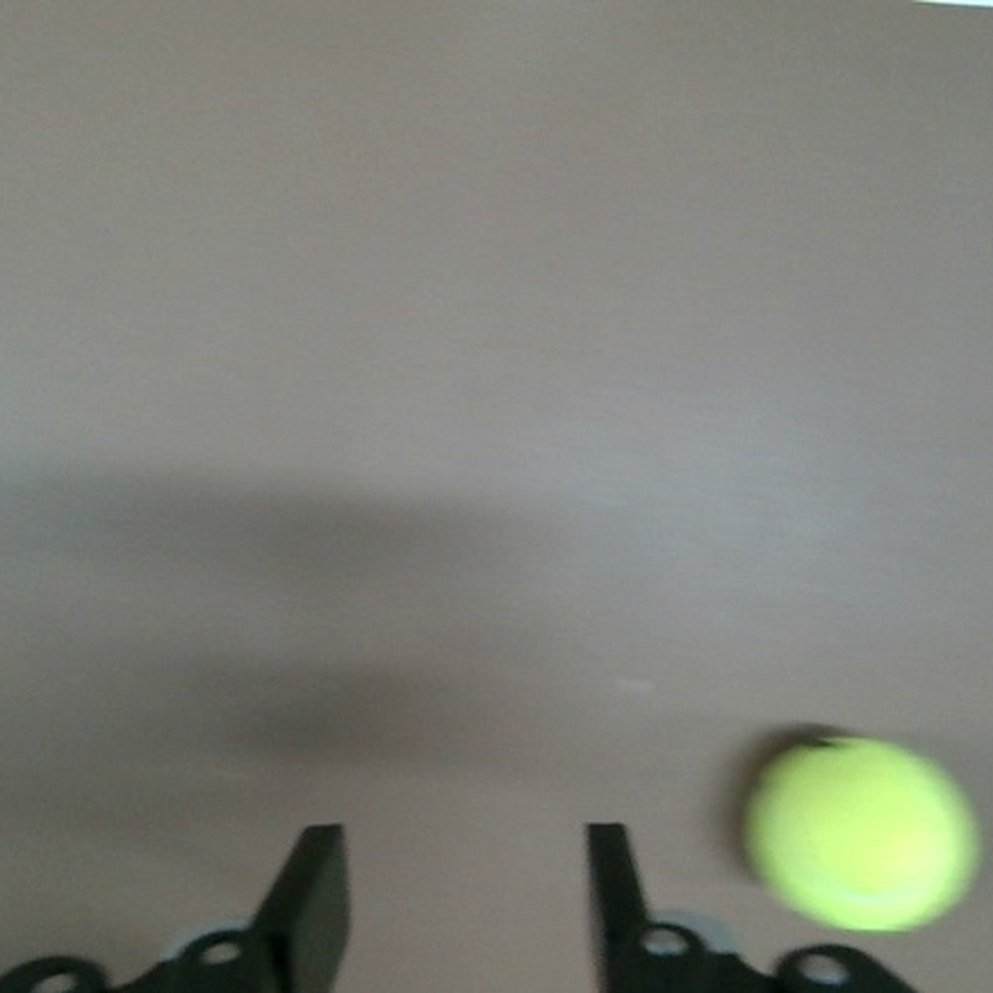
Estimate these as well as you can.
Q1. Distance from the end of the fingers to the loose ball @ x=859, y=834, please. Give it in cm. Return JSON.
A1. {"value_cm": 17.4}

